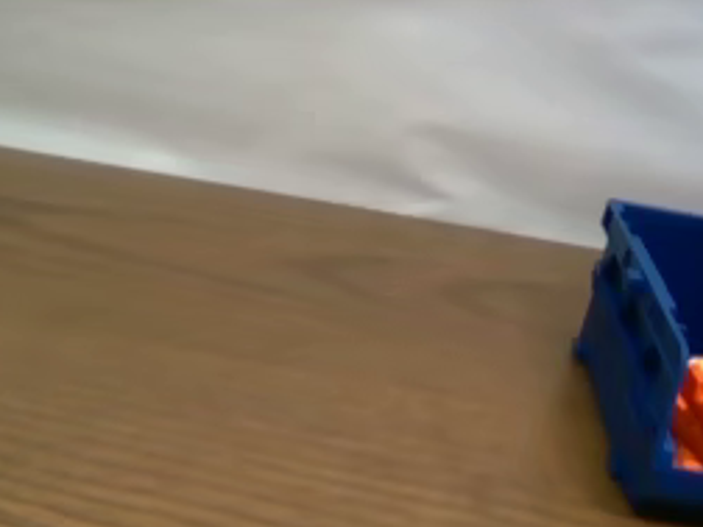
I'd like the distance from the camera to the point at (311, 196). Answer in a sentence. Answer: It's about 62.6 cm away.
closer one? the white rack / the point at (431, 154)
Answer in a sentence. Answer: There isn't a white rack in this view.
At which pixel can you see the tray, and how far away, in cm? Answer: (623, 380), 41.3 cm
Distance of the point at (188, 310) relative to the point at (20, 397)? Tell me briefly. Answer: Roughly 11.1 cm in a straight line.
